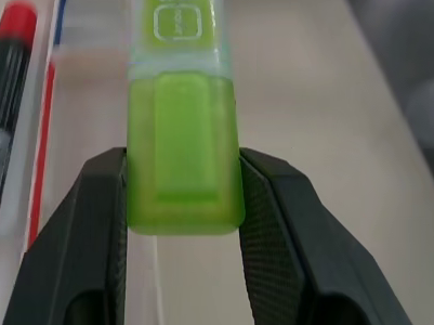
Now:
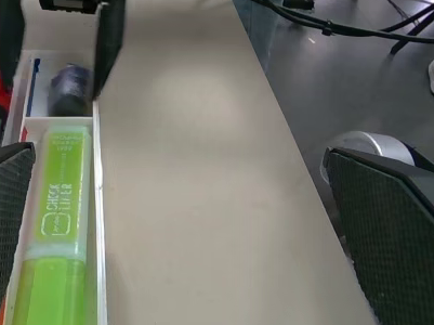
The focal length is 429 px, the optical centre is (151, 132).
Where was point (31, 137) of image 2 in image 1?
[60, 75]
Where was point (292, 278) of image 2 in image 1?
[397, 265]
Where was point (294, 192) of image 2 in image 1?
[395, 147]
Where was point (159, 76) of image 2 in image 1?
hidden
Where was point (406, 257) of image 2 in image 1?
on the gripper
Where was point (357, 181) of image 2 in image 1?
on the gripper
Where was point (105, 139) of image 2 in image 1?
hidden
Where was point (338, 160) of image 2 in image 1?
on the gripper
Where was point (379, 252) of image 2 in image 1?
on the gripper
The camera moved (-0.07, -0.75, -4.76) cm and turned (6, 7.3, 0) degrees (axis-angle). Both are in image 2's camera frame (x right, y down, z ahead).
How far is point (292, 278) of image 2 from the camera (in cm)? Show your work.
Match in image 1: (397, 265)
Lens distortion: too large to triangulate
Depth by eye ≈ 18.6 cm
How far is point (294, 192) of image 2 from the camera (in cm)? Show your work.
Match in image 1: (395, 147)
Lens distortion: small
Without the rotation = (395, 147) rotated by (-6, -7.3, 0) degrees = (329, 190)
Disparity in x = 329 - 294 = 35 px
Pixels from centre = 329 - 151 = 178 px
Depth = (focal length · move right - pixels from centre · move ahead) / disparity = (429 · (-0.07) - 178 · (-4.76)) / 35 = (-30.03 - (-847.28)) / 35 = 817.25 / 35 = 23.4 cm
